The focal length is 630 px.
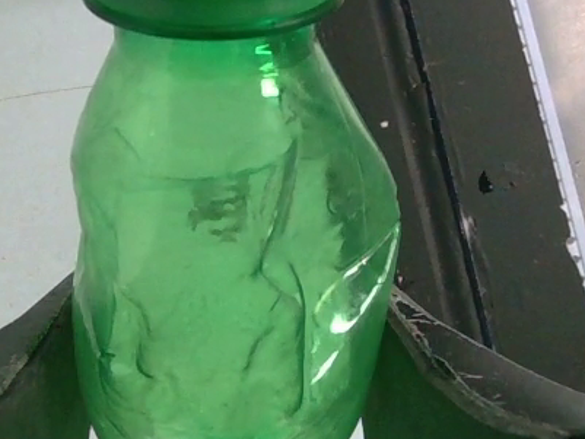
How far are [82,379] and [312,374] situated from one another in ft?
0.129

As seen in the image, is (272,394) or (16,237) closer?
(272,394)

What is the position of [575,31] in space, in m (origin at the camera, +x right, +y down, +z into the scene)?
(0.160, -0.107, 0.365)

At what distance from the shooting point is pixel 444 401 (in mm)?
79

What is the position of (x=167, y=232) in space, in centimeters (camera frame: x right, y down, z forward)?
(-1.7, 0.2, 8.2)

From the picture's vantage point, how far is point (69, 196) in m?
0.324

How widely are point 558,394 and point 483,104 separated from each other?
295mm

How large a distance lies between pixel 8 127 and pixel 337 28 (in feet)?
0.614

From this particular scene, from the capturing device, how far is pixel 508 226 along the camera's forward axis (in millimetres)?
348

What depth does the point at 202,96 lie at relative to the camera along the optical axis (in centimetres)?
7.3

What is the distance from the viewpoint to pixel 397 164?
345 millimetres

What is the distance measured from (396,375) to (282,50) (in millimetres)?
56

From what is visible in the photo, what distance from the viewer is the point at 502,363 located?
0.091 metres

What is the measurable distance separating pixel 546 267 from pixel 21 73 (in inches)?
11.89

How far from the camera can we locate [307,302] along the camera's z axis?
0.091m

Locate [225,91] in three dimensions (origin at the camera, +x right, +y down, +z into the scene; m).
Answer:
(-0.008, -0.015, 0.074)

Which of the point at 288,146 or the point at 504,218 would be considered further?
the point at 504,218

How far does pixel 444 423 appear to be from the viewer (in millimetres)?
80

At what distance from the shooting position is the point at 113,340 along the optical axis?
0.298ft

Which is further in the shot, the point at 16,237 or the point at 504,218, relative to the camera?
the point at 504,218

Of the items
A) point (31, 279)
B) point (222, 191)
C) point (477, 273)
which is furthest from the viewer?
point (477, 273)

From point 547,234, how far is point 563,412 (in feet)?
0.993

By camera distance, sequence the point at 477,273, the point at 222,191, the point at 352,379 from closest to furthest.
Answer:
the point at 222,191 < the point at 352,379 < the point at 477,273
